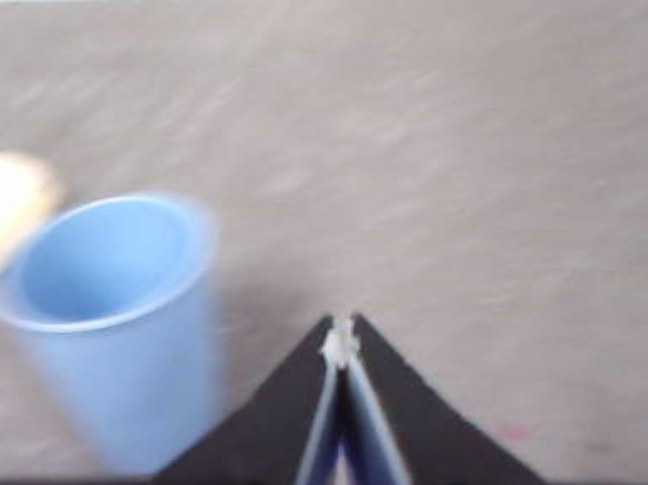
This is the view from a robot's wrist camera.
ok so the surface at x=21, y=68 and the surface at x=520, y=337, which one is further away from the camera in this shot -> the surface at x=21, y=68
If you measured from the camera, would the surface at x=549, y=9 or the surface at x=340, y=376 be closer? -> the surface at x=340, y=376
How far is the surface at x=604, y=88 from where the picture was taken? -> 22.1 inches
